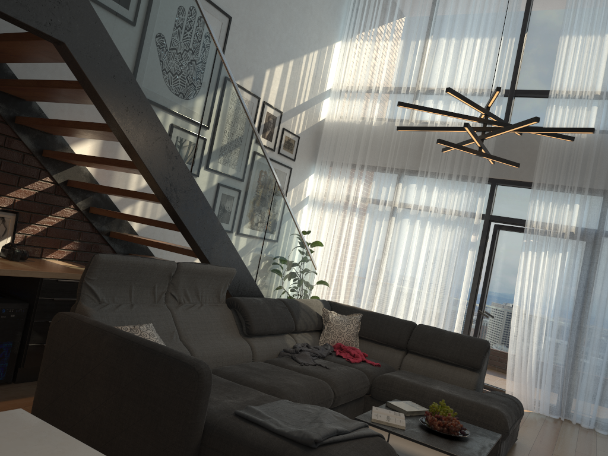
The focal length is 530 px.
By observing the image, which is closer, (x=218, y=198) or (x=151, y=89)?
(x=151, y=89)

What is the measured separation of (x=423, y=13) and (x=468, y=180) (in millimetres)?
2373

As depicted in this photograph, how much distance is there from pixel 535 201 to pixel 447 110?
1.54 m

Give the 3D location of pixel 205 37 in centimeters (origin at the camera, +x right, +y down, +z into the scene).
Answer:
(-67, -128, 355)

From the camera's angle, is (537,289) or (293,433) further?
(537,289)

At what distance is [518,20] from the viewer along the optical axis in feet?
20.5

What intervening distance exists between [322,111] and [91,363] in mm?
5434

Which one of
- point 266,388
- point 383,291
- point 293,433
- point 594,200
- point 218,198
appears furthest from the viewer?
point 383,291

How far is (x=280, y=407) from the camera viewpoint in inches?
103

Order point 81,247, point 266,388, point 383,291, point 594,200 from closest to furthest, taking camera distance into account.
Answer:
1. point 266,388
2. point 81,247
3. point 594,200
4. point 383,291

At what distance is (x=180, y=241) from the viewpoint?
209 inches

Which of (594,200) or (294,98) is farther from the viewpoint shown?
(294,98)

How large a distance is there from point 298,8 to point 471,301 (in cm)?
412

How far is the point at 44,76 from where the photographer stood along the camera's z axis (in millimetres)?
3835

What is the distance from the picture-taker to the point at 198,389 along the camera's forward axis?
2261 millimetres

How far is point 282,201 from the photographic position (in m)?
4.69

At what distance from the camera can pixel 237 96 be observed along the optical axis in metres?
3.93

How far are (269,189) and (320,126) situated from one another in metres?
3.11

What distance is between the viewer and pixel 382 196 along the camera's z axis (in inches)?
264

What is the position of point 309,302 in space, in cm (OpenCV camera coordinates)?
(5, 69, 487)

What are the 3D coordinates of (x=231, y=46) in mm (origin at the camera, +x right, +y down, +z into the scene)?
(-756, -1902, 5520)

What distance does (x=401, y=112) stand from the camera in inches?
265

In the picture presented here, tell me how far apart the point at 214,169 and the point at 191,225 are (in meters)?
0.46
